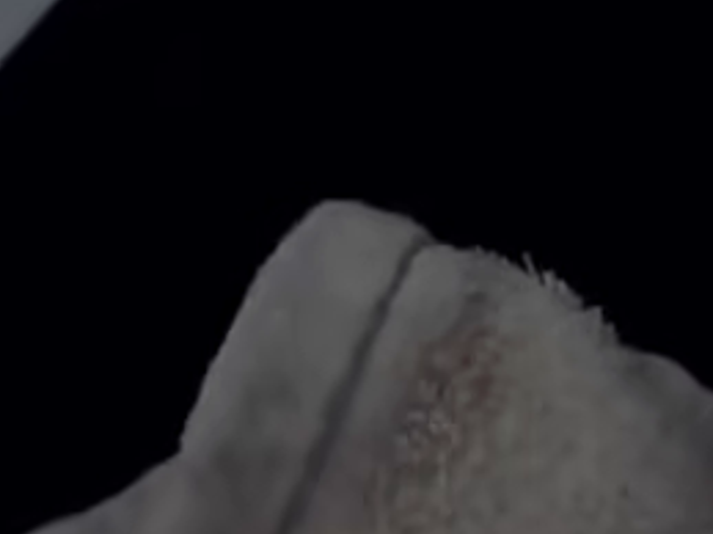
1. Tell me how far into the scene the towel seen at (518, 516) sits, measured from the camera. A rough figure will do. Write numbers in words.
Six inches
2. Tell me how far into the scene pixel (535, 375) sits, measured from the camera. A rough figure will do. Write numbers in words.
Six inches
3. How far does the camera sit from pixel (328, 342)? A rough figure will do. Write numbers in words.
Six inches
